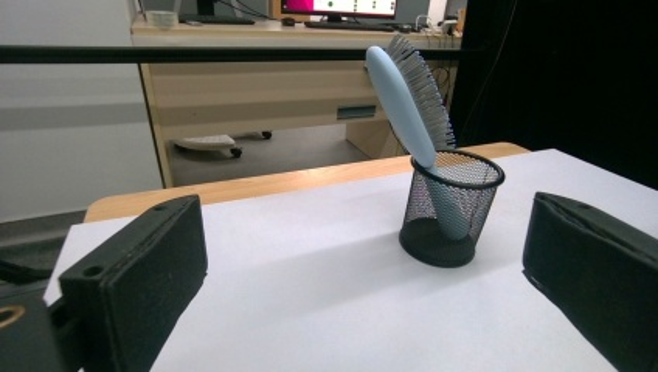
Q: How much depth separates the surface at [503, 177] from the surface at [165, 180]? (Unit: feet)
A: My estimate is 3.6 feet.
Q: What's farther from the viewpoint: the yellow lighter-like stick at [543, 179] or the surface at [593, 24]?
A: I can't answer that: there isn't a yellow lighter-like stick in the photo.
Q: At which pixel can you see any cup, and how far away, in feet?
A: [449, 210], 1.0 feet
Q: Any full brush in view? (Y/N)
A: Y
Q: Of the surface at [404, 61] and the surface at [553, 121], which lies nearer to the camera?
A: That would be the surface at [404, 61].
